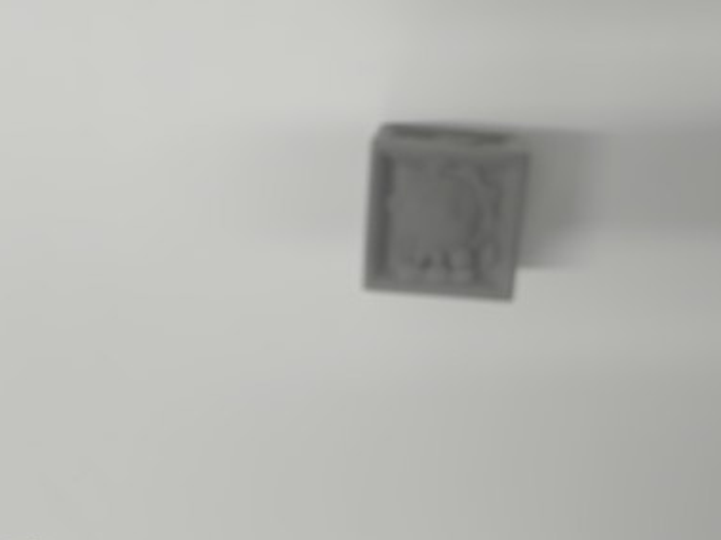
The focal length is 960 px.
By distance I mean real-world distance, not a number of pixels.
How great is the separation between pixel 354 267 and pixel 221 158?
0.07 metres

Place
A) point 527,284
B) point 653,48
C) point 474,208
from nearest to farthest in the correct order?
point 474,208, point 653,48, point 527,284

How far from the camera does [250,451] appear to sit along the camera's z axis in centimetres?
41.7

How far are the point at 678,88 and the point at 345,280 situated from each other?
0.494 feet

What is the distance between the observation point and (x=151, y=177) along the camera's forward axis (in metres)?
0.39

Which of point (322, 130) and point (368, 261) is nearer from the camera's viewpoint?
point (368, 261)

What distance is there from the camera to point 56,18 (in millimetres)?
383

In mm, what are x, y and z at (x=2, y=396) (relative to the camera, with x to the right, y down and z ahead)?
(-150, 54, 422)

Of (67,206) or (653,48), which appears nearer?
(653,48)

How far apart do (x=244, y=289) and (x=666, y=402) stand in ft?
0.60

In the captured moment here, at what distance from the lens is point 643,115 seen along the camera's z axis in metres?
0.37

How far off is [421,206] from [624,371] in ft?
0.41

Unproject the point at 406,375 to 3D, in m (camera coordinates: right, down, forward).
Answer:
(0.019, 0.044, 0.402)

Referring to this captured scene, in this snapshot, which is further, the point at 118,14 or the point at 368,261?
the point at 118,14

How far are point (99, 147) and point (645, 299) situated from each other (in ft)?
0.74

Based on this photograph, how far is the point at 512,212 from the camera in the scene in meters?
0.33

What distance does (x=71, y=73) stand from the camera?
1.269 feet

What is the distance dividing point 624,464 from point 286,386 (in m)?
0.15

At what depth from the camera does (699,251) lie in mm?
377

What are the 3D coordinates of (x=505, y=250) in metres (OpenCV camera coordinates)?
(0.051, -0.007, 0.335)

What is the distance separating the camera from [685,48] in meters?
0.36

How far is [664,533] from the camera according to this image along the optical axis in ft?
1.34

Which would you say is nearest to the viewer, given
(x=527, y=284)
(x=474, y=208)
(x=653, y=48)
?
(x=474, y=208)
